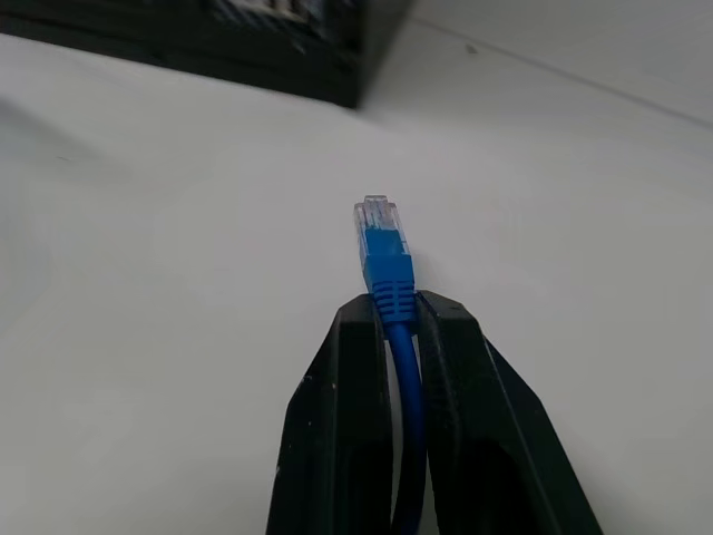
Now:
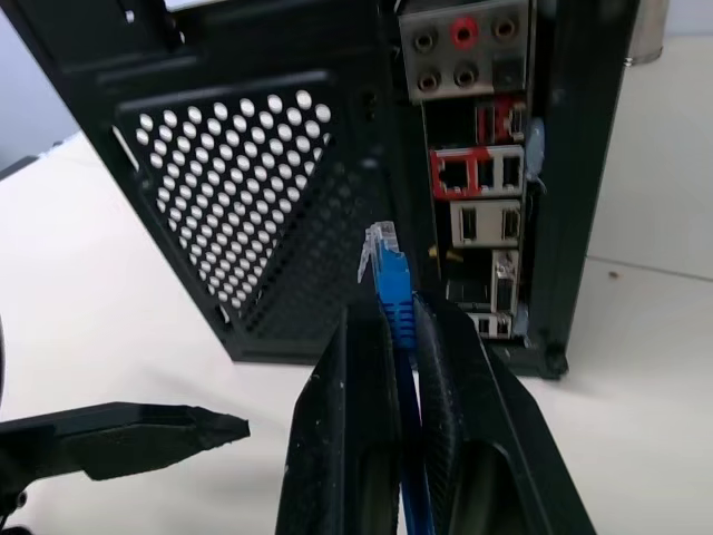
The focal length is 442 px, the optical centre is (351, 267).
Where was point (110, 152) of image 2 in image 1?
out of view
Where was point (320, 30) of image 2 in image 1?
out of view
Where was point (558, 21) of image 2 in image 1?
out of view
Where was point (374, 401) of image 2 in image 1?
on the gripper
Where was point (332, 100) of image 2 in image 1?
out of view
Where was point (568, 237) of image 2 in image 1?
out of view
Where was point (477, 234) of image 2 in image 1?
out of view
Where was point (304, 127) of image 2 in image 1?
out of view
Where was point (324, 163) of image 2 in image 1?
out of view
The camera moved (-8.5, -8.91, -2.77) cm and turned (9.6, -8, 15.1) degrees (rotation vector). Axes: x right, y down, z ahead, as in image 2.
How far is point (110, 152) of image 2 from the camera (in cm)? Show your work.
Match in image 1: out of view, so can't triangulate
Estimated depth: about 17.7 cm
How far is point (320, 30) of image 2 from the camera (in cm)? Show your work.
Match in image 1: out of view, so can't triangulate
Estimated depth: about 13.1 cm
